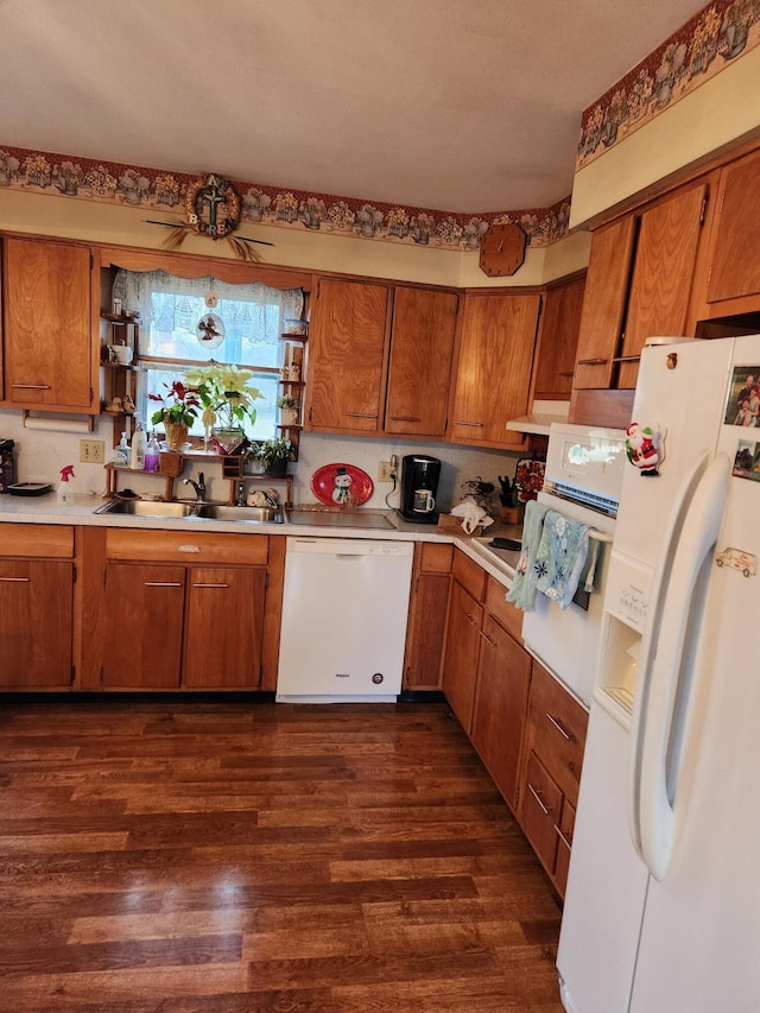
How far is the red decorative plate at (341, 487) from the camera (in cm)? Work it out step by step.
Edge pixels: (310, 484), (373, 484)
Real size ≈ 35.8 cm
Size in pixels = 373 − 310 = 63 px
Focal length ≈ 610 px
Distance = focal length × real size / size in pixels = 610 × 35.8 / 63 = 346.6 cm
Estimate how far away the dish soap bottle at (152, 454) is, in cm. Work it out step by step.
Edge pixels: (152, 430), (151, 473)
Real size ≈ 21.8 cm
Size in pixels = √((152 − 151)² + (473 − 430)²) = 43 px
Distance = focal length × real size / size in pixels = 610 × 21.8 / 43 = 309.3 cm
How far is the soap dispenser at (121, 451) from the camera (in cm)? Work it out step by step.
Edge pixels: (123, 431), (121, 467)
Real size ≈ 18.4 cm
Size in pixels = √((123 − 121)² + (467 − 431)²) = 36 px
Distance = focal length × real size / size in pixels = 610 × 18.4 / 36 = 311.8 cm
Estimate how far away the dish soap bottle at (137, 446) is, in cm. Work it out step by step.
Edge pixels: (140, 425), (136, 469)
Real size ≈ 22.8 cm
Size in pixels = √((140 − 136)² + (469 − 425)²) = 44 px
Distance = focal length × real size / size in pixels = 610 × 22.8 / 44 = 316.1 cm
